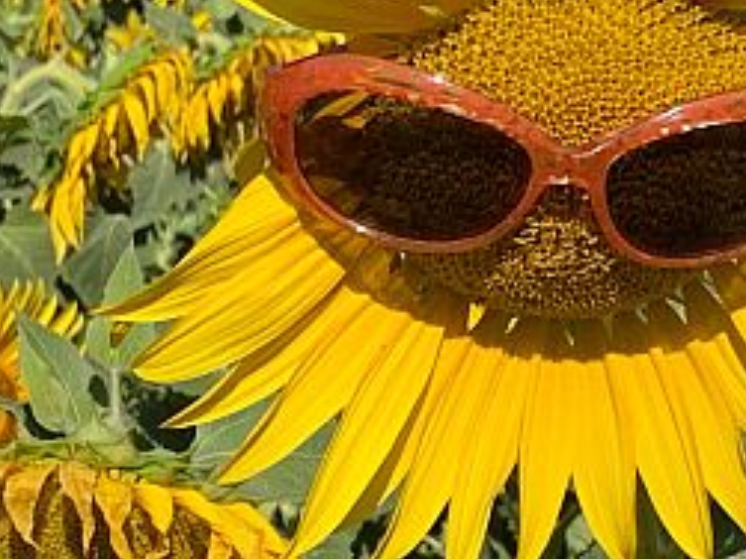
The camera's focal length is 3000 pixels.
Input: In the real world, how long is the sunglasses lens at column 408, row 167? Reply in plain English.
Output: 5.9 centimetres, roughly.
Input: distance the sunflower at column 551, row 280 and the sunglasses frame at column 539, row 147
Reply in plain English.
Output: Roughly 4.2 centimetres.
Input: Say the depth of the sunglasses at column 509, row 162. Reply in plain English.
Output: 74.5 centimetres from the camera.
